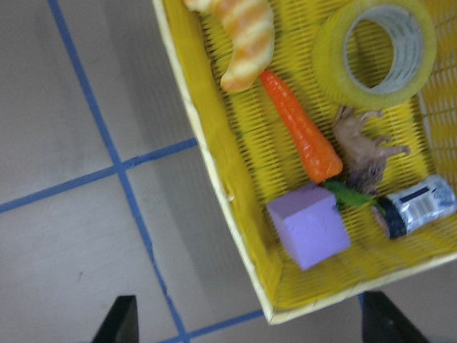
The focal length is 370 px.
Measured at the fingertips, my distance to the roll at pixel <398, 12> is 0.331 m.
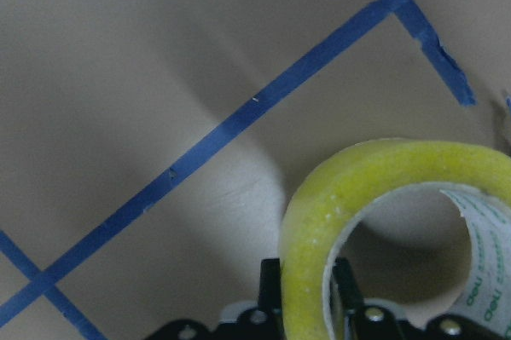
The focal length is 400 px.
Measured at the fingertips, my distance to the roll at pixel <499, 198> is 0.080 m.
